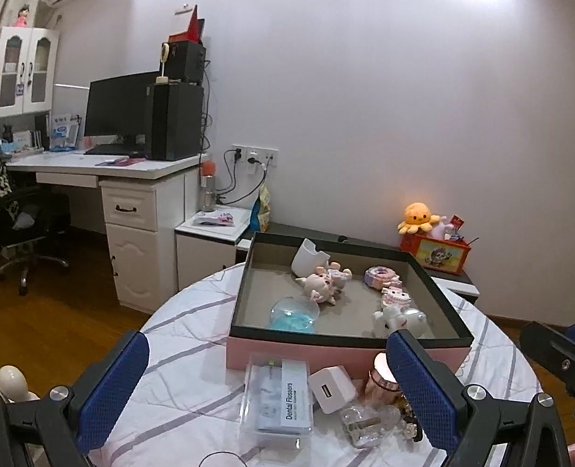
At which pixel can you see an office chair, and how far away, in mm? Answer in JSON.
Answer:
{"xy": [25, 222], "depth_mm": 1101}

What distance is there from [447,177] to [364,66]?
711 millimetres

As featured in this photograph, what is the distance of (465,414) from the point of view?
5.5cm

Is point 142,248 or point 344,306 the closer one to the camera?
point 344,306

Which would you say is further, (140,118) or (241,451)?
(140,118)

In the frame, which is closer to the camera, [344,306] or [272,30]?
[344,306]

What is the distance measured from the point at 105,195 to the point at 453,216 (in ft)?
5.692

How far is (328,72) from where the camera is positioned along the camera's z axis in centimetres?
126.0

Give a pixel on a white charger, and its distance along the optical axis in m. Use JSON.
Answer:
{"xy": [332, 390], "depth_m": 0.219}

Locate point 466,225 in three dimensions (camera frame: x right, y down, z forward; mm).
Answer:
(1019, -56, 1397)

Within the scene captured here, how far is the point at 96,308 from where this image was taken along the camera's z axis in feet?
3.988

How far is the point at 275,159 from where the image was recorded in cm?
145.4

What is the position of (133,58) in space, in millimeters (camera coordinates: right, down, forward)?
(-919, -1104, 1341)

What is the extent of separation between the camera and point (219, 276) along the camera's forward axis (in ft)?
1.401

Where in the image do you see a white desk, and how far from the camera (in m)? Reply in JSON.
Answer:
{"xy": [109, 171], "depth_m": 1.019}

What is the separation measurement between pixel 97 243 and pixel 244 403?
2118mm

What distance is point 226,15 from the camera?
1204mm

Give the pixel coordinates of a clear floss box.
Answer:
(277, 401)

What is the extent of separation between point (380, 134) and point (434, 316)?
1.172m

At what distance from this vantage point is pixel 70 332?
1012 millimetres

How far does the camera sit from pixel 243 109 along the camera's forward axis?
4.543 feet

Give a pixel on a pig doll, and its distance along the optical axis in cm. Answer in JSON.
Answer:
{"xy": [321, 287], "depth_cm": 37.9}
